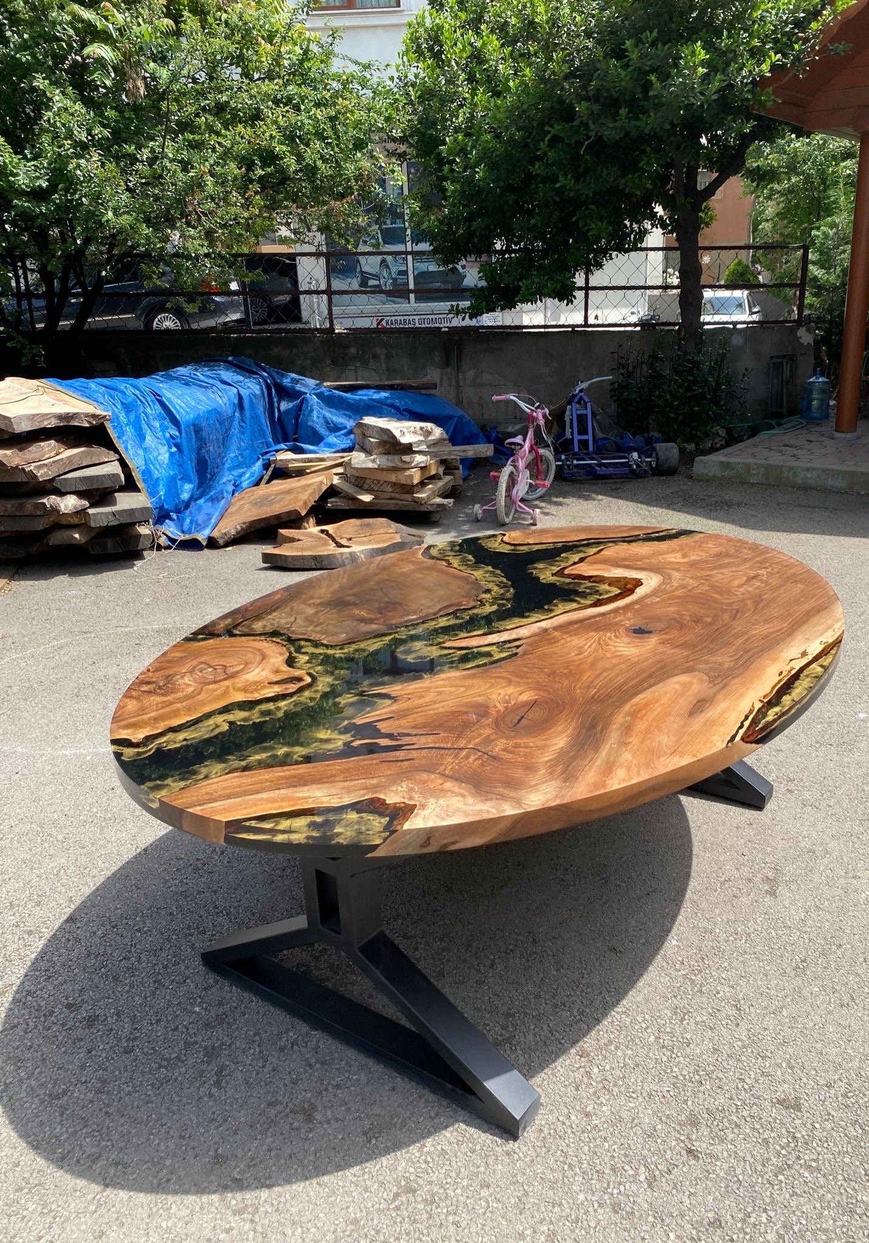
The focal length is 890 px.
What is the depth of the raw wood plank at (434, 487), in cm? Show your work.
Edges: (410, 497), (453, 480)
Real span ≈ 33.4 cm
Span in the image = √((453 - 410)² + (497 - 480)²) = 46 px
Depth = focal length · real span / span in the image = 890 · 33.4 / 46 = 646.2 cm
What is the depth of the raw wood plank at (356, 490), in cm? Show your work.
Edges: (332, 483), (374, 496)
Real span ≈ 31.0 cm
Span in the image = √((374 - 332)² + (496 - 483)²) = 44 px
Depth = focal length · real span / span in the image = 890 · 31.0 / 44 = 627.0 cm
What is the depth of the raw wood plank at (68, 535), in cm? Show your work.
Edges: (47, 533), (100, 531)
Real span ≈ 31.5 cm
Span in the image = √((100 - 47)² + (533 - 531)²) = 53 px
Depth = focal length · real span / span in the image = 890 · 31.5 / 53 = 529.0 cm
